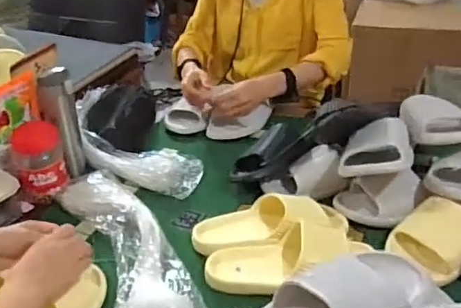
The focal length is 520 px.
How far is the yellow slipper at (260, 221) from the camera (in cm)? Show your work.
Opposite edges: (191, 244), (345, 217)
True span across the view ≈ 25.1 cm
Span in pixels = √((345 − 191)² + (244 − 217)²) = 156 px
Distance = focal length × true span / span in pixels = 520 × 25.1 / 156 = 83.7 cm
